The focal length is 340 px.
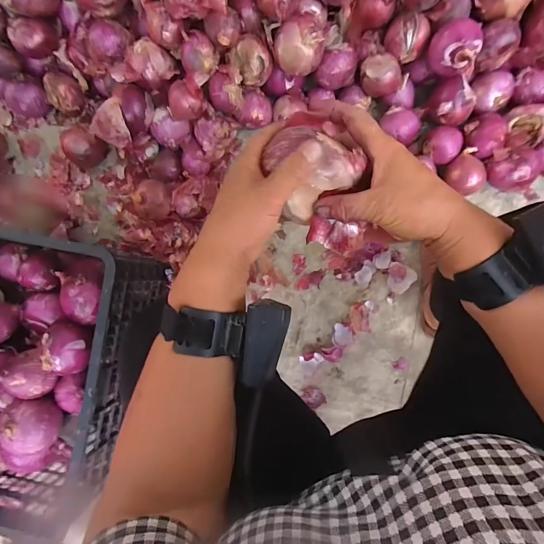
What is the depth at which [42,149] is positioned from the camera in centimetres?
84.8

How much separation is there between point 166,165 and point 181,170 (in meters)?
0.035

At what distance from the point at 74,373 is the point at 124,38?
0.651 m

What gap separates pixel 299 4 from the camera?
63.3cm

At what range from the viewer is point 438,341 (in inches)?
18.21

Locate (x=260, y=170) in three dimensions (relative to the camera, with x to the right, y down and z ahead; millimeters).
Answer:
(-10, -86, 286)

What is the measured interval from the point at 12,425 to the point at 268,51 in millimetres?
789

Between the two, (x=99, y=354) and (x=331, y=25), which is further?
(x=331, y=25)

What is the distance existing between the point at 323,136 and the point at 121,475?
0.309 m

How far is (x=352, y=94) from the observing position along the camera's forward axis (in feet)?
2.370

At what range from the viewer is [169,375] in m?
0.253

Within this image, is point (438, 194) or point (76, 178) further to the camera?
point (76, 178)

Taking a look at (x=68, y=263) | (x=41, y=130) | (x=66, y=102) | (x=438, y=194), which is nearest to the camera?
(x=438, y=194)

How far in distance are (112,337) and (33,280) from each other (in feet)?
0.537

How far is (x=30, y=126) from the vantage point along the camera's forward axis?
33.63 inches

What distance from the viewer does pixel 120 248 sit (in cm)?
81.4

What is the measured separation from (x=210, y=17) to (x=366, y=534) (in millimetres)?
760

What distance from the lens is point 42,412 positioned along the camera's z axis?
0.551 m

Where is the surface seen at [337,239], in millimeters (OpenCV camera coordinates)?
(59, -30, 309)

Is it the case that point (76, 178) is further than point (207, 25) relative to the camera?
Yes

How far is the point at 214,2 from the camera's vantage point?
1.899 ft

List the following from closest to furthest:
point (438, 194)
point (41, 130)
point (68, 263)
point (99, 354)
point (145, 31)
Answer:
point (438, 194), point (99, 354), point (68, 263), point (145, 31), point (41, 130)

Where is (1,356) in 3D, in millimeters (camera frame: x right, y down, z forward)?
(-476, 149, 601)
